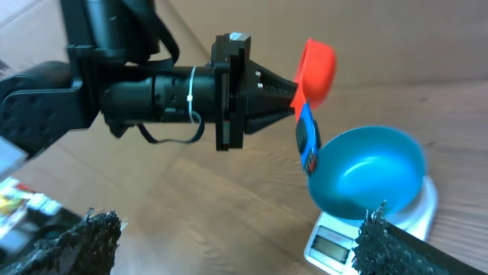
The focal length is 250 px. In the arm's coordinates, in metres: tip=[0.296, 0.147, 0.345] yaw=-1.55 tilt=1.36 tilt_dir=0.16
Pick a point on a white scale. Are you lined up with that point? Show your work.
White scale: pixel (329, 253)
Spot straight below the gripper: below the image
Gap right in the image ≈ -0.055 m
Gap up in the image ≈ 0.140 m
Image right, in the arm's axes = (cos(yaw), sin(yaw)) = (cos(-1.55), sin(-1.55)) = (0.021, -1.000)
Image up, in the arm's axes = (-sin(yaw), cos(yaw)) = (1.000, 0.021)
Move = gap right × image right + gap up × image up = -0.055 × (0.021, -1.000) + 0.140 × (1.000, 0.021) = (0.139, 0.058) m
Goal = tip + move = (0.296, 0.147) + (0.139, 0.058) = (0.435, 0.205) m
Distance to move = √(0.139² + 0.058²) = 0.151 m
Lined up (within 0.02 m)? 0.151 ≥ 0.02, so no
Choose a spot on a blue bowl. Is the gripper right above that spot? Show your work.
Blue bowl: pixel (370, 171)
Spot straight below the gripper: below the image
Gap right in the image ≈ 0.056 m
Gap up in the image ≈ 0.239 m
Image right, in the arm's axes = (cos(yaw), sin(yaw)) = (cos(-1.55), sin(-1.55)) = (0.021, -1.000)
Image up, in the arm's axes = (-sin(yaw), cos(yaw)) = (1.000, 0.021)
Move = gap right × image right + gap up × image up = 0.056 × (0.021, -1.000) + 0.239 × (1.000, 0.021) = (0.240, -0.051) m
Goal = tip + move = (0.296, 0.147) + (0.240, -0.051) = (0.536, 0.096) m
Distance to move = √(0.240² + (-0.051)²) = 0.245 m
Lined up (within 0.02 m)? 0.245 ≥ 0.02, so no
